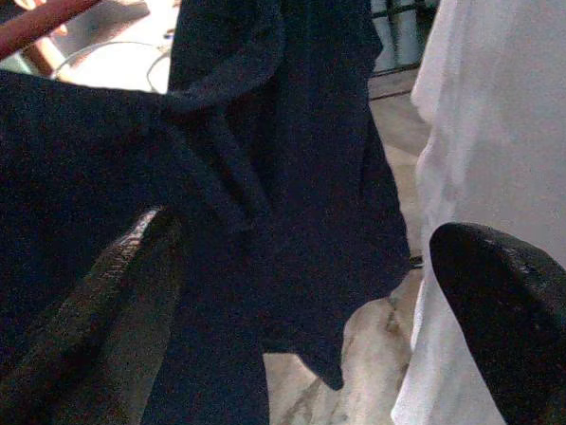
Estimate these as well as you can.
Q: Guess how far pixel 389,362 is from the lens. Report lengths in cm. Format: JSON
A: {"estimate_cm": 72.8}
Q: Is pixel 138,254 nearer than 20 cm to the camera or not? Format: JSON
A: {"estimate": true}
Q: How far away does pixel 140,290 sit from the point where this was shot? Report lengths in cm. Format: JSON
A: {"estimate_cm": 7.2}
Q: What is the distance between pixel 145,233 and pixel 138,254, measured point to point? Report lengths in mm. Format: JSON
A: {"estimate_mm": 7}
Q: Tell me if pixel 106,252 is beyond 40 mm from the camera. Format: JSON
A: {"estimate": true}
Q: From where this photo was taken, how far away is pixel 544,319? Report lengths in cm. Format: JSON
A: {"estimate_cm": 6.1}
